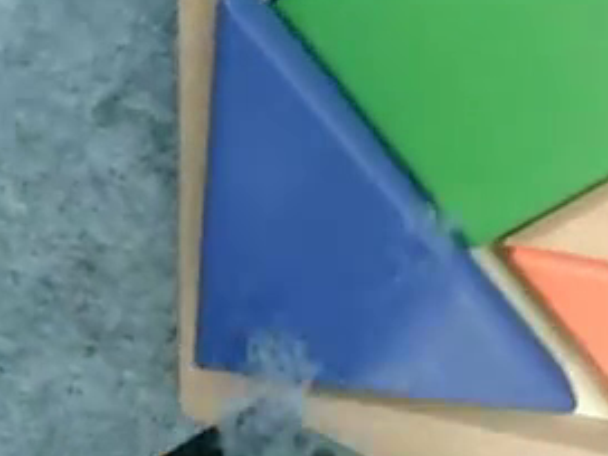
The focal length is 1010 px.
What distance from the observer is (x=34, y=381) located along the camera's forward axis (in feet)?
0.500

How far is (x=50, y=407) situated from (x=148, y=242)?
0.036m

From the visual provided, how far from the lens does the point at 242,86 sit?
0.108m

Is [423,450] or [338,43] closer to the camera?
[338,43]

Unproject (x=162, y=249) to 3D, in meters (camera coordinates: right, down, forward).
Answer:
(-0.019, 0.003, 0.136)

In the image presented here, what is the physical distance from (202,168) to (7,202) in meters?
0.034

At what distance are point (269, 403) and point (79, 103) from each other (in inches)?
1.76

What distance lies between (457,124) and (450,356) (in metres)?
0.029

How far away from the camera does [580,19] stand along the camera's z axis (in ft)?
0.327

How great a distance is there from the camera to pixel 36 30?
0.125 metres

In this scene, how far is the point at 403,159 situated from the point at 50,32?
47 mm

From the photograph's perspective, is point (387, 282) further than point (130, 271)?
No

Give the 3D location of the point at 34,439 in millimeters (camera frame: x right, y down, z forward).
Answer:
(-43, 33, 158)

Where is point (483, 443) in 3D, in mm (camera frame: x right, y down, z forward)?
(23, 28, 128)

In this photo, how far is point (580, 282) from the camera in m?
0.114

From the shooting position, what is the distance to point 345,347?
0.398ft

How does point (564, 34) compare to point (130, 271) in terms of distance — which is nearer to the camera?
point (564, 34)

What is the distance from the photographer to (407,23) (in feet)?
0.340

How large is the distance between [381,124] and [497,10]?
0.017 m

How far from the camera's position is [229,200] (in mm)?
115

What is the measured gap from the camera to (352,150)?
0.109 metres
